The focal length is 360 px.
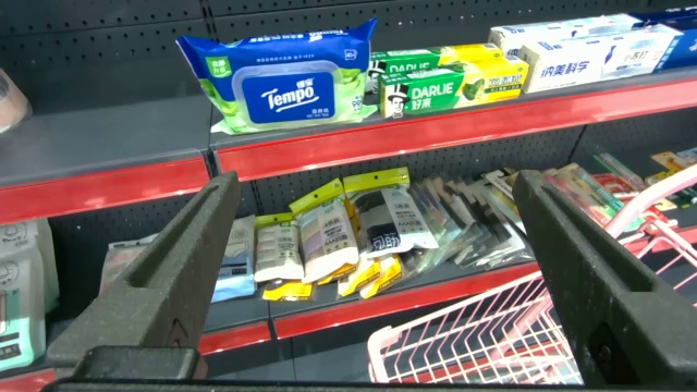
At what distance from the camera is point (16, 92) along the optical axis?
0.450 m

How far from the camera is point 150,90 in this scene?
1.666ft

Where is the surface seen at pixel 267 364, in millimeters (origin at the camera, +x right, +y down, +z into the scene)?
(-245, 484, 1029)

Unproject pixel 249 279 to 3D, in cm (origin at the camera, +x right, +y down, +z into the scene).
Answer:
(-21.4, 17.3, 74.8)

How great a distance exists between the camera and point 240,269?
0.760 metres

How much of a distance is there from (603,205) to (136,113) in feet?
3.180

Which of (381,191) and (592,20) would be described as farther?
(381,191)

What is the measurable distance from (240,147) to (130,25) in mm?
335

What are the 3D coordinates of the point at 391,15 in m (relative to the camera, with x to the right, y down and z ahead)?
(0.072, -0.332, 0.650)

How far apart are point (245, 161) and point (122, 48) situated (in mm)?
347

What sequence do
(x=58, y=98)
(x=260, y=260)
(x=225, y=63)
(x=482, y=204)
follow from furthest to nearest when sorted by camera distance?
(x=482, y=204) → (x=260, y=260) → (x=58, y=98) → (x=225, y=63)

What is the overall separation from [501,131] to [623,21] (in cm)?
23.1

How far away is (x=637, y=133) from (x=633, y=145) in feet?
0.145

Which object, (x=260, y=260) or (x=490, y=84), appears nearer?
(x=490, y=84)

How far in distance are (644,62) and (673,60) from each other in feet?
0.188

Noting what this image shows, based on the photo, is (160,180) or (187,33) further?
(187,33)

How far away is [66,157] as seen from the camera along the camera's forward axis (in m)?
0.407

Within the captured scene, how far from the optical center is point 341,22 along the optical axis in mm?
629

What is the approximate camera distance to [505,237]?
986mm

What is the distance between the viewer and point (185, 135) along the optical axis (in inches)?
16.87

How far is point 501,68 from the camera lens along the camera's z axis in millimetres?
442

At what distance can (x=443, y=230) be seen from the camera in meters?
0.913

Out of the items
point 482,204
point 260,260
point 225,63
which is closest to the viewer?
point 225,63
